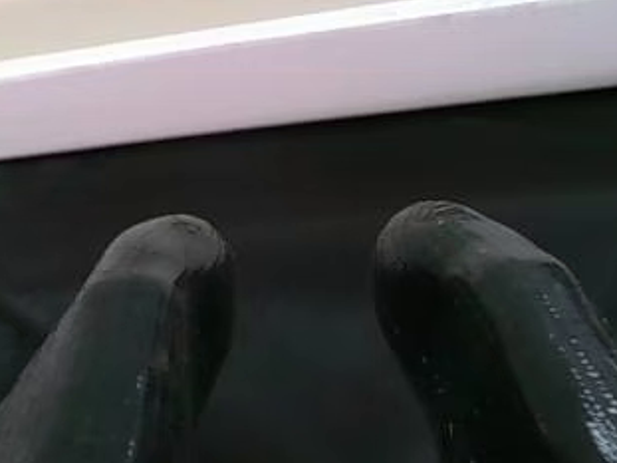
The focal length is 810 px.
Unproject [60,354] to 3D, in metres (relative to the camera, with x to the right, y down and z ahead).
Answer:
(-0.021, 0.010, 0.066)

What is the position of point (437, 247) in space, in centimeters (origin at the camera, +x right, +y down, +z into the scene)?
(1.3, 0.2, 8.4)

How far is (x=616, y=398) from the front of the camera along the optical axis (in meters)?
0.062

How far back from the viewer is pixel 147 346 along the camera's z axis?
0.067 m

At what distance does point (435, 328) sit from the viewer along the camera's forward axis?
82mm

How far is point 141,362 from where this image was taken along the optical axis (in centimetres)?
6.5

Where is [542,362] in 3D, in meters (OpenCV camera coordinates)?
(0.018, 0.010, 0.066)

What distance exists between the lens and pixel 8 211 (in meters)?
0.185

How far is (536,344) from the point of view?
6.7 centimetres

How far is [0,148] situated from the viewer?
0.188 m

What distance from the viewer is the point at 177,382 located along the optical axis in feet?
0.219

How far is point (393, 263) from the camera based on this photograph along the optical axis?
0.091m
